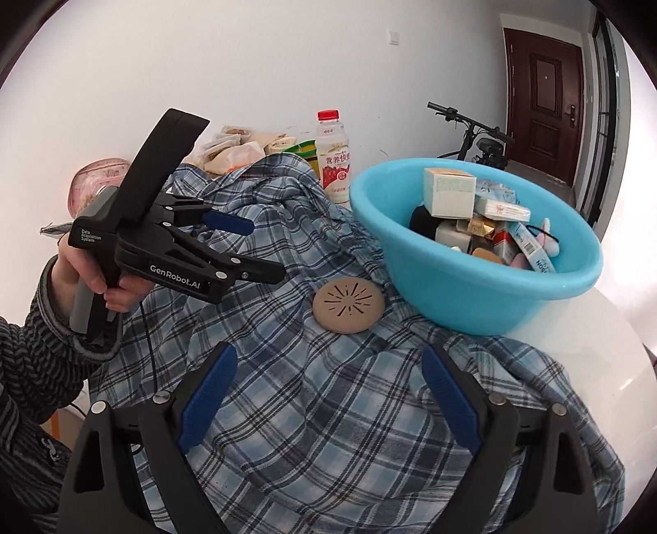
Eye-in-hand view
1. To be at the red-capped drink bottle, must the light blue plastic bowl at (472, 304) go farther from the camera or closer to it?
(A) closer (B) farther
(B) farther
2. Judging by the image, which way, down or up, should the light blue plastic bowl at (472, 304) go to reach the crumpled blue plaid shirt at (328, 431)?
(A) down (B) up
(A) down
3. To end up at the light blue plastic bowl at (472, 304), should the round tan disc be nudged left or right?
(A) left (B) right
(B) right
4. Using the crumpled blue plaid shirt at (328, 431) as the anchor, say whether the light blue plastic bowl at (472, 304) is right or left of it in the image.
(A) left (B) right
(B) right
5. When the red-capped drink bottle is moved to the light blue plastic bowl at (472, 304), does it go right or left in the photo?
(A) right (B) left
(A) right
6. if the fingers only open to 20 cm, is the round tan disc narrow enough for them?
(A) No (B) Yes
(B) Yes
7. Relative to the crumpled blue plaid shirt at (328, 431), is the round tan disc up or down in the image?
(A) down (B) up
(B) up
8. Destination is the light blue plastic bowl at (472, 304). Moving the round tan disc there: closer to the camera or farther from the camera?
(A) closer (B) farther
(A) closer
